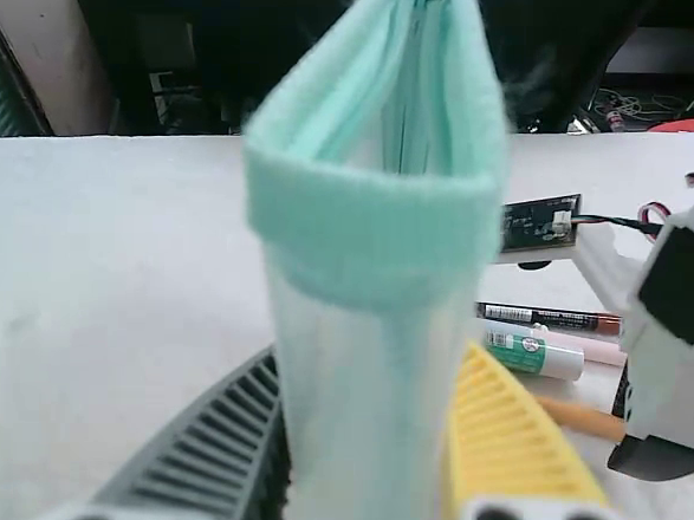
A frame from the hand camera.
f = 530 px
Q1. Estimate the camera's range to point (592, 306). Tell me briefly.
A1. 0.330 meters or so.

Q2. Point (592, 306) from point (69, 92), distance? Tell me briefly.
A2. Close to 1.183 meters.

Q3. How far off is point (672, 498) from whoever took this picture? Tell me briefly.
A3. Somewhere near 0.241 meters.

